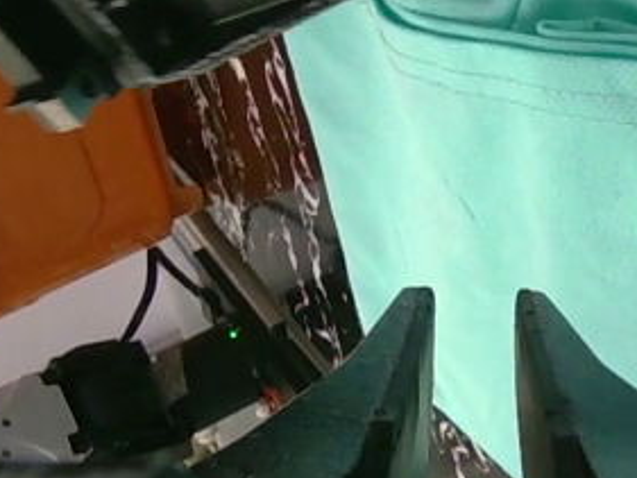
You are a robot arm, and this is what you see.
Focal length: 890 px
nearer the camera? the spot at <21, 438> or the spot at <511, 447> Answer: spot at <511, 447>
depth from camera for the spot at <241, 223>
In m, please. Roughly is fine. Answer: 0.58
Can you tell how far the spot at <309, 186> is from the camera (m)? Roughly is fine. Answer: 0.43
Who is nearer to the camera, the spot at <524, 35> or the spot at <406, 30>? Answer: spot at <524, 35>
